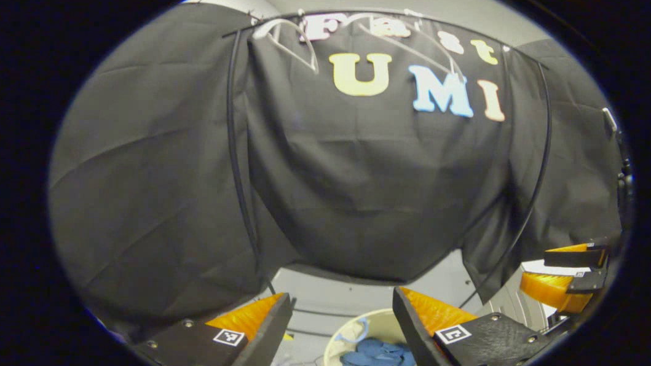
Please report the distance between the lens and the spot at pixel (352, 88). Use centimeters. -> ~80.4 centimeters
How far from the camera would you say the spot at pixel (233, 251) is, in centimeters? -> ~94.4 centimeters
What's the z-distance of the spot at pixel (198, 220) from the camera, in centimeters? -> ~74.4 centimeters
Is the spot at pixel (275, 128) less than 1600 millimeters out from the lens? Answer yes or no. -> yes
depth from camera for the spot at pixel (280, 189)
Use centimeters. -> ~95.0 centimeters
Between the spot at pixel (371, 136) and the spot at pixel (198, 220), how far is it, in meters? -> ~0.876 meters
